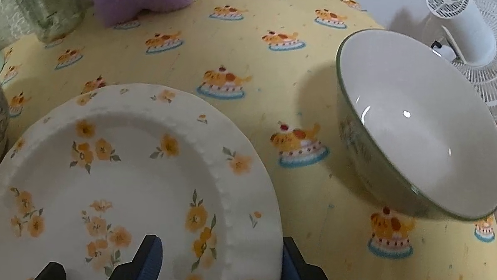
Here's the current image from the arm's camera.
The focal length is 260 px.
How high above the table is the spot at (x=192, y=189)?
Its height is 0.021 metres.
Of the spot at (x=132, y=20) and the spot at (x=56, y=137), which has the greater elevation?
It's the spot at (x=56, y=137).
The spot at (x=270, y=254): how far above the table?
It's 0.035 metres up.
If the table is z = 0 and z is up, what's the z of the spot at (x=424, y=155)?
It's 0.018 metres up.
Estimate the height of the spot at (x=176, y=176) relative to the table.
It's 0.018 metres up.
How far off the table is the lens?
It's 0.145 metres up.
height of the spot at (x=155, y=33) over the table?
Its height is 0.000 metres.
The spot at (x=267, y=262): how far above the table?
Its height is 0.035 metres.
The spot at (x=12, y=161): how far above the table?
Its height is 0.032 metres.
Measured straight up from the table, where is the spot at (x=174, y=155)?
It's 0.024 metres up.
